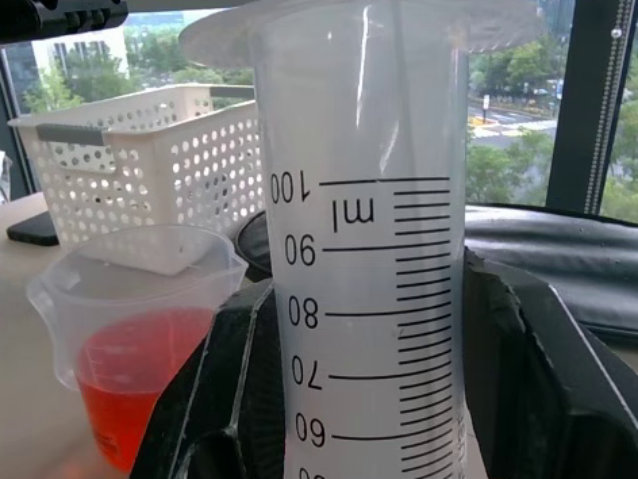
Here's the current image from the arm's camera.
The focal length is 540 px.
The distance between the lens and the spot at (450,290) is 0.09 m.
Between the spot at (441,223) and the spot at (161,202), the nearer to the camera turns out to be the spot at (441,223).
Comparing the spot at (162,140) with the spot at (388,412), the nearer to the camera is the spot at (388,412).
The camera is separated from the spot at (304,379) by 0.09 m.
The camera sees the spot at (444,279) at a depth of 0.09 m.
